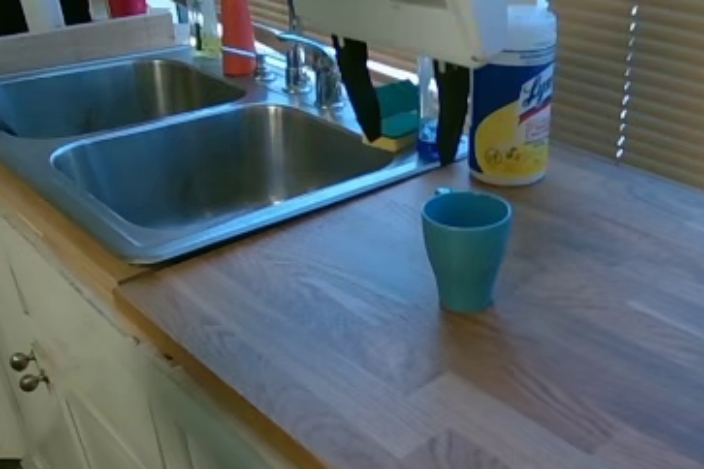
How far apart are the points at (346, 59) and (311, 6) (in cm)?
4.9
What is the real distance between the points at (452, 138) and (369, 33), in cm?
10.3
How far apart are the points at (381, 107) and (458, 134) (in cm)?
9.1
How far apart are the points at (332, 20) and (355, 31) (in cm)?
2.6
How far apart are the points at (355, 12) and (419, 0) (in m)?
0.071
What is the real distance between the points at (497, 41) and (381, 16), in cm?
9.9
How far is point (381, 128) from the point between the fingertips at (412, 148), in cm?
4.1
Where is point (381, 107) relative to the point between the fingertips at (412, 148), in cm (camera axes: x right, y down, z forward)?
-2.8, -3.8, 1.1
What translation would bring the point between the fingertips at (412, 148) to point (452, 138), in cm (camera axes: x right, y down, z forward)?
3.5, 0.0, -4.4
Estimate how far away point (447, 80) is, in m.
0.576
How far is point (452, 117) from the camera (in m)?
0.603
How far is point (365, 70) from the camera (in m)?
0.643
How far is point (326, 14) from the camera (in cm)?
61.4
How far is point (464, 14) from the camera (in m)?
0.517
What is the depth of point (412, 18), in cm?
55.6
